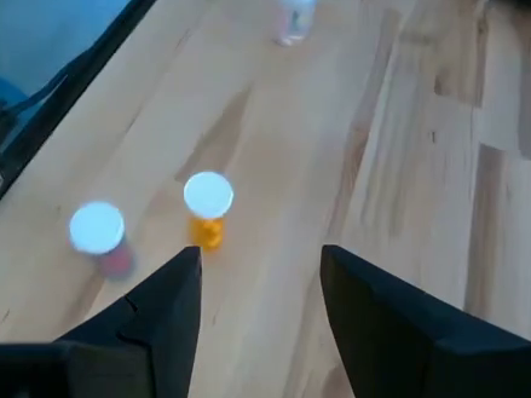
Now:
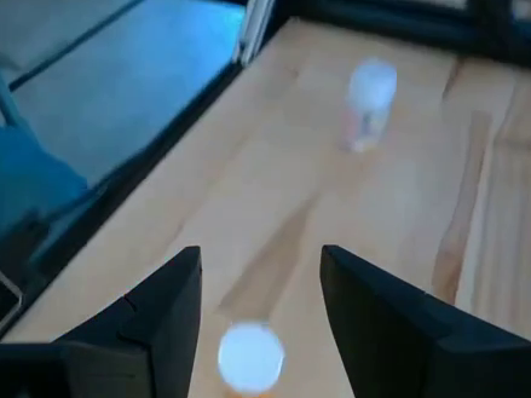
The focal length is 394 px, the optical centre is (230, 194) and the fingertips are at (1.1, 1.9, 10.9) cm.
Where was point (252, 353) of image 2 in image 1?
[209, 190]
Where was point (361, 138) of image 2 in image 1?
[290, 34]
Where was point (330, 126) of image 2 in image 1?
[263, 22]
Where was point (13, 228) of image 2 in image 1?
out of view
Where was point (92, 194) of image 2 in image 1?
[50, 89]
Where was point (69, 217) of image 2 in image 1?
[33, 109]
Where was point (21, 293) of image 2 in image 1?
[0, 175]
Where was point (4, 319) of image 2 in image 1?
out of view
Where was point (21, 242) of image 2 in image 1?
out of view
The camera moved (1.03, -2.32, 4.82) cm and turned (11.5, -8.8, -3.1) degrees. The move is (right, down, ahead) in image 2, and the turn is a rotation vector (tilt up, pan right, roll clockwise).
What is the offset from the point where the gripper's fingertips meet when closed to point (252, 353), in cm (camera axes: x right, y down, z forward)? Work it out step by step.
Same point in image 1: (209, 190)
Lens distortion: small
Corrected for the turn = (209, 190) rotated by (-11.5, 8.8, 3.1) degrees = (268, 271)
Disparity in y = 271 − 353 = -82 px
Pixels from centre = 271 − 194 = 77 px
Depth = (focal length × move down − pixels from centre × move ahead) ÷ disparity = (394 × (-2.32) − 77 × 4.82) ÷ (-82) = (-914.08 − 371.14) ÷ (-82) = -1285.22 ÷ (-82) = 15.7 cm
Right of the camera = (x − centre x) × depth ÷ focal length = (252 − 230) × 15.7 ÷ 394 = 0.9 cm
Down from the camera = (y − centre y) × depth ÷ focal length = (353 − 194) × 15.7 ÷ 394 = 6.3 cm
Offset = (right, down, depth) − fingertips = (0.9, 6.3, 15.7) − (1.1, 1.9, 10.9) = (-0.2, 4.4, 4.8) cm
Would closing now pinch that exact spot? no
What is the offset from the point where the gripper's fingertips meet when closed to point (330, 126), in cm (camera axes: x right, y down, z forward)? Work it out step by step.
Same point in image 1: (263, 22)
Lens distortion: small, but the point shifts too little to triangulate reliably
Depth by eye ≈ 33.7 cm
Right of the camera = (x − centre x) × depth ÷ focal length = (330 − 230) × 33.7 ÷ 394 = 8.6 cm
Down from the camera = (y − centre y) × depth ÷ focal length = (126 − 194) × 33.7 ÷ 394 = -5.8 cm
Offset = (right, down, depth) − fingertips = (8.6, -5.8, 33.7) − (1.1, 1.9, 10.9) = (7.5, -7.7, 22.8) cm
Would closing now pinch that exact spot? no
